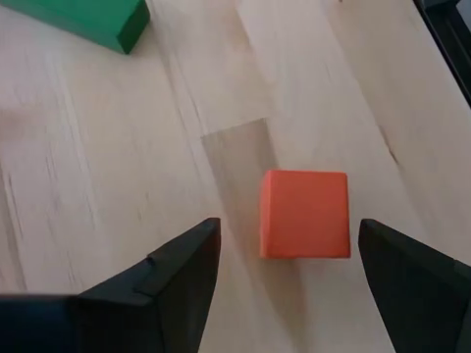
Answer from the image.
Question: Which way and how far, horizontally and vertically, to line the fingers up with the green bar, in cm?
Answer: 8.0 centimeters to the left and 7.4 centimeters up

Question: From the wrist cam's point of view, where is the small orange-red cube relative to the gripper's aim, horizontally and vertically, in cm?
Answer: 0.3 centimeters to the right and 0.6 centimeters up

